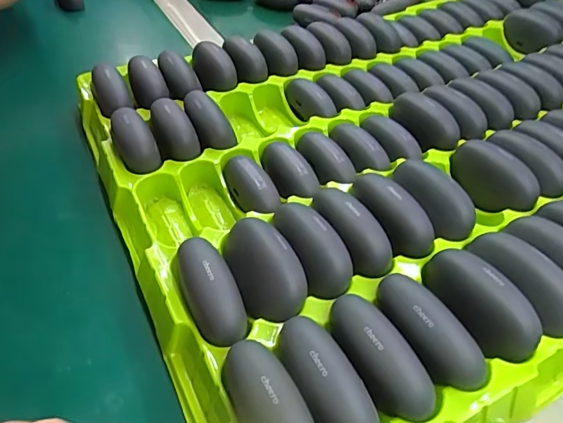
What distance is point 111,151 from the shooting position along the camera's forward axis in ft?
1.105

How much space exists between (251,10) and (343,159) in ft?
1.245

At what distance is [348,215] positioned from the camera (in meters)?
0.271

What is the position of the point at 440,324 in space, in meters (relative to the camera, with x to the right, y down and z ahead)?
(0.076, 0.054, 0.219)

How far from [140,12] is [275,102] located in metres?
0.396

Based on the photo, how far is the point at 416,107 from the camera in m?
0.368

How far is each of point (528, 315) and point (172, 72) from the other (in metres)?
0.325

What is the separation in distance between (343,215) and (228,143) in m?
0.119

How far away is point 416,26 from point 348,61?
4.54 inches

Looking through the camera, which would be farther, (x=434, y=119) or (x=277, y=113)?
(x=277, y=113)

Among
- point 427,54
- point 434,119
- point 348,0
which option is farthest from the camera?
point 348,0

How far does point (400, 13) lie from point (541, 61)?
0.168 meters

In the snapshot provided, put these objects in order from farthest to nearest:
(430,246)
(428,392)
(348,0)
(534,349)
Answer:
(348,0) > (430,246) > (534,349) > (428,392)

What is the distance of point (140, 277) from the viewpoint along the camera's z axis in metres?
0.275

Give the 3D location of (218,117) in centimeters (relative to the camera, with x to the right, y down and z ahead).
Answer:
(-4.8, -7.1, 34.7)

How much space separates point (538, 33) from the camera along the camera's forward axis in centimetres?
47.3

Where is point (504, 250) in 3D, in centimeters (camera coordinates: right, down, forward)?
(12.4, 2.1, 25.5)

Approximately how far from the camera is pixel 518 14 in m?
0.491

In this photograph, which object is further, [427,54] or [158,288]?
[427,54]

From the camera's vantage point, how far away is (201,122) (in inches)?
13.60

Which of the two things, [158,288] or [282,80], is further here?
[282,80]

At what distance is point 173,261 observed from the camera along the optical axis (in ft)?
0.880

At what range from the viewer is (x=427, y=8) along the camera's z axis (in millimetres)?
526
